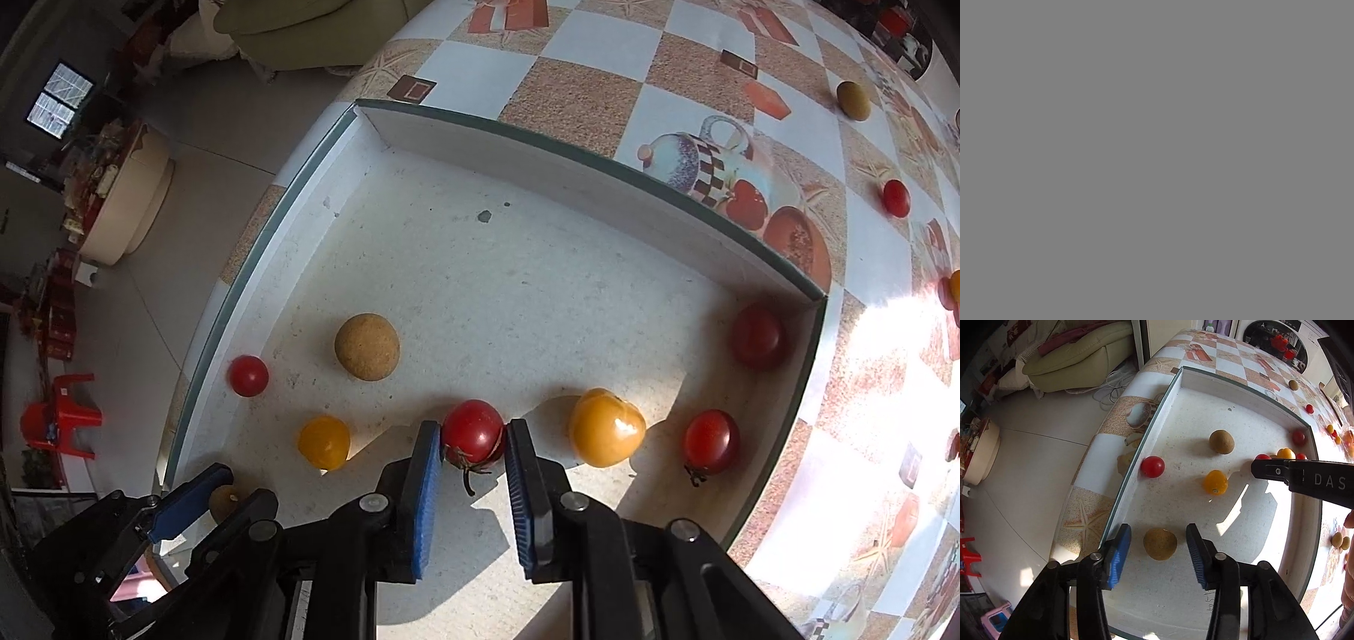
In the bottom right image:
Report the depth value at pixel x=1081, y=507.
14 centimetres
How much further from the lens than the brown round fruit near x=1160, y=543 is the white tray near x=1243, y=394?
4 centimetres
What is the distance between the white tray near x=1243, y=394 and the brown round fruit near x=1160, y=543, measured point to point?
20 centimetres
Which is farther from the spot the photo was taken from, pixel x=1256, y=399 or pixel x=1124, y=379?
pixel x=1124, y=379
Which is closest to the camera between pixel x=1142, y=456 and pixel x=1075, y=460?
pixel x=1142, y=456
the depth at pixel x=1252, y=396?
15 centimetres
